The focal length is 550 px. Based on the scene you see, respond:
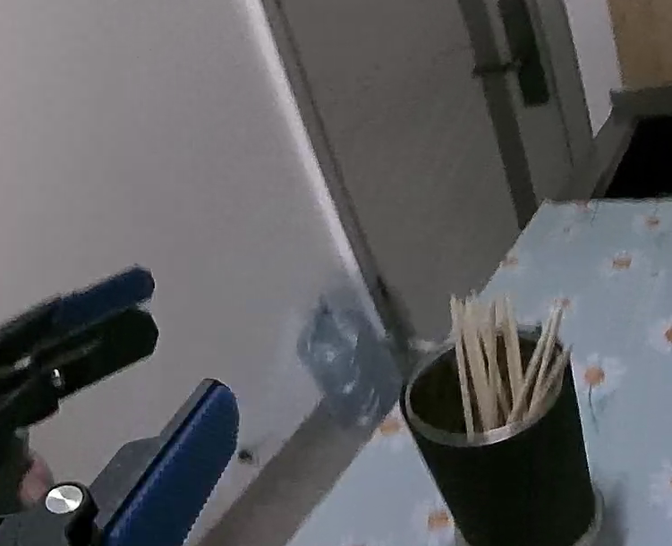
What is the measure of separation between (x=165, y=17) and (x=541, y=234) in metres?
1.23

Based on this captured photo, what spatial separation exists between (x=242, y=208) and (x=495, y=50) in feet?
2.88

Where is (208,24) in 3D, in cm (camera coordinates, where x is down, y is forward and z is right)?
(-72.7, 152.4, -41.7)

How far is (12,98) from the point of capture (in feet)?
3.72

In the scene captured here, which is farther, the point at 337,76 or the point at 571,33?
the point at 337,76

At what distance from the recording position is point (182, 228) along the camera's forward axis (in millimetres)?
1540

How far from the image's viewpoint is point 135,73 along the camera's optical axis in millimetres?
1376

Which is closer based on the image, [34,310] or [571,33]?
[34,310]

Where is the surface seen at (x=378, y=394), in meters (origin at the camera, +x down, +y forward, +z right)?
(0.410, 1.844, 0.136)

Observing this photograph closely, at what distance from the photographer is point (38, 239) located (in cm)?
122.6

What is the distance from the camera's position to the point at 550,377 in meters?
0.30

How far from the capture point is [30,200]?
1.20m

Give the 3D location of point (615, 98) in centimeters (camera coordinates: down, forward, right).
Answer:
(-39.7, 109.4, 62.3)

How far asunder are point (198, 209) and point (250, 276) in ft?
0.91

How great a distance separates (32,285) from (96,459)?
18.92 inches

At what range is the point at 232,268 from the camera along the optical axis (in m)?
1.67

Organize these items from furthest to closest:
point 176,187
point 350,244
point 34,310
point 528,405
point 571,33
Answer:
1. point 350,244
2. point 176,187
3. point 571,33
4. point 528,405
5. point 34,310

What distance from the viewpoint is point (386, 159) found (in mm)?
1686

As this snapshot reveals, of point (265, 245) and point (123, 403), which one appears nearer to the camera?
point (123, 403)

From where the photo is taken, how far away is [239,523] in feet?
5.27

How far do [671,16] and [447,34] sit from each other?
58.1 centimetres

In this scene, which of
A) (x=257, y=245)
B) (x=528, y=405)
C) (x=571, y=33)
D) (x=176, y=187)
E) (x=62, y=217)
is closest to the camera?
(x=528, y=405)

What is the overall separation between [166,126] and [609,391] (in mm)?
1352
